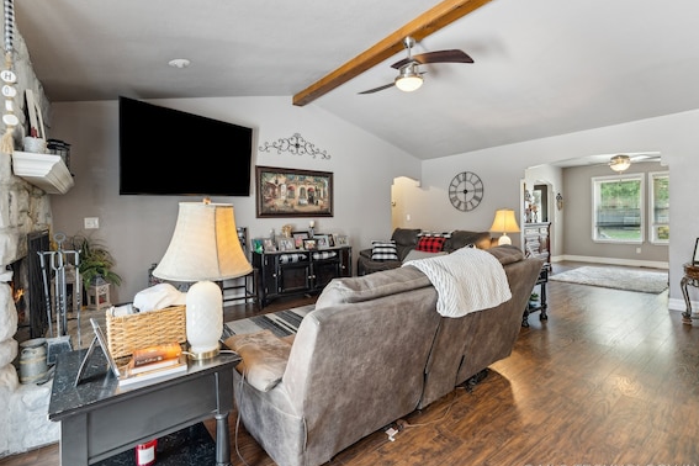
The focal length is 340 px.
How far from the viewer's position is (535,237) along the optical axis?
22.0 ft

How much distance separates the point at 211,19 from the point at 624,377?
4179 millimetres

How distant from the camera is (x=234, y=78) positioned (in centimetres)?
404

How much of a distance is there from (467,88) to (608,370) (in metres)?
3.39

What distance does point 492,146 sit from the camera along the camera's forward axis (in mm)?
6190

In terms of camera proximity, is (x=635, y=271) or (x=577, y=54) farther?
(x=635, y=271)

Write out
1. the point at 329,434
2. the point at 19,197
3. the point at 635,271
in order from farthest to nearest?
the point at 635,271 > the point at 19,197 > the point at 329,434

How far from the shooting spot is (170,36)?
2761 millimetres

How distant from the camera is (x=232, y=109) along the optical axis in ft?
15.9

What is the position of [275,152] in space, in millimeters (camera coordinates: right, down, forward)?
(-1131, -1242, 5256)

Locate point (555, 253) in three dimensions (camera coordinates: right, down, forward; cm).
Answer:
(520, 50, 865)

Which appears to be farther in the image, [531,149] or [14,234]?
[531,149]

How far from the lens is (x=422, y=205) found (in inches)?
297

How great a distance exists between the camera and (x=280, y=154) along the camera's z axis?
5299 mm

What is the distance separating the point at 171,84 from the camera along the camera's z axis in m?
3.88

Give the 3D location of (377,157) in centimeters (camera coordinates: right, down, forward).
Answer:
(54, -146, 654)

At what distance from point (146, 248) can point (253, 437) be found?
3.23 metres

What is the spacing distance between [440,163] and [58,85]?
19.9 feet

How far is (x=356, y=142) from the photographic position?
620 centimetres

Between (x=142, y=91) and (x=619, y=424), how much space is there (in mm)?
5235

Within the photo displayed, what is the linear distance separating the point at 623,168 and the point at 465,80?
340cm

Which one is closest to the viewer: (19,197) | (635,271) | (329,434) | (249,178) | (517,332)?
(329,434)

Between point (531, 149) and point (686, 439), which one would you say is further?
point (531, 149)
